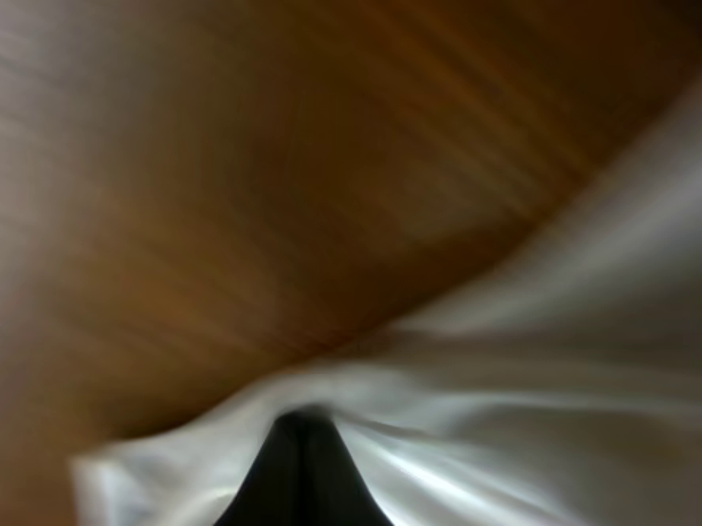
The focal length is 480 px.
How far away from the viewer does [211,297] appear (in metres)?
0.083

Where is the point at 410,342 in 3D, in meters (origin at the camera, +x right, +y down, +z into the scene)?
(0.010, 0.014, 0.083)

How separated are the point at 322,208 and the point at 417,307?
23mm

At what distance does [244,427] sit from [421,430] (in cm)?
4.0

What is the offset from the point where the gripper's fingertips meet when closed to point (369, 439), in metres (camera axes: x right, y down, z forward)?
(0.013, 0.003, 0.006)

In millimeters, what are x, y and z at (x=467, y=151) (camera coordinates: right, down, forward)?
(14, -14, 61)

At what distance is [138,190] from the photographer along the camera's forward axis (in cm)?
7.0

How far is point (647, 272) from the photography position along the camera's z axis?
6.8 centimetres

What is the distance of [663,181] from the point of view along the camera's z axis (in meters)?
0.061

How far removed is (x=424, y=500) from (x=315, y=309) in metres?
0.059

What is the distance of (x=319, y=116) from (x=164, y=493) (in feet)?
0.415

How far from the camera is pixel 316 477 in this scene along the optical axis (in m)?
0.066

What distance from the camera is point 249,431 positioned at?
0.108 metres

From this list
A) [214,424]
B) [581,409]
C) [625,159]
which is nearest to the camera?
[625,159]

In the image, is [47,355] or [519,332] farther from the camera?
[47,355]

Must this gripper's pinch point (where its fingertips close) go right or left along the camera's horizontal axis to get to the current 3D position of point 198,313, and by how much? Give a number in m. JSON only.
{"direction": "left", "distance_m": 0.019}

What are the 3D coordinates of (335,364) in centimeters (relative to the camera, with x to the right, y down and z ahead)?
(-0.3, 1.9, 9.0)

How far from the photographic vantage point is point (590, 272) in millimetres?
70

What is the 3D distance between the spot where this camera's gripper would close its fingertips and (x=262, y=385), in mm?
13

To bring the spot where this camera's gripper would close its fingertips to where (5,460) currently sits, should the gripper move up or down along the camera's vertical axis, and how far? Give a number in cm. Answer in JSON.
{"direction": "down", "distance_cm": 3.1}

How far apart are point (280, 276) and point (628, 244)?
0.050 metres

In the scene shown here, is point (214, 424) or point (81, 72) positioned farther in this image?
point (214, 424)

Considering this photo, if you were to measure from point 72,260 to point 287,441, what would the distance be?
0.164 ft

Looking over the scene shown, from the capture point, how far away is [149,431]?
117 millimetres

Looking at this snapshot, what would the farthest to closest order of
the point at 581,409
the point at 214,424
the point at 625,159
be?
the point at 214,424 → the point at 581,409 → the point at 625,159

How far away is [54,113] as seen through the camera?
0.064 m
